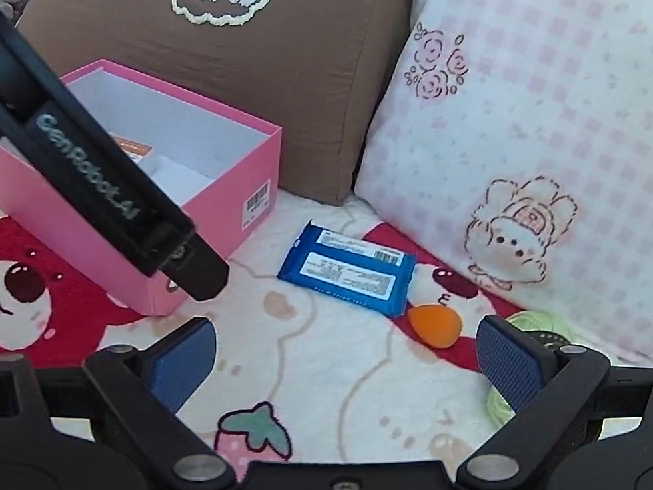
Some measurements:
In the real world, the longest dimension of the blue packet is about 12.8 cm.
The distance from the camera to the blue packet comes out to 49.3 cm.
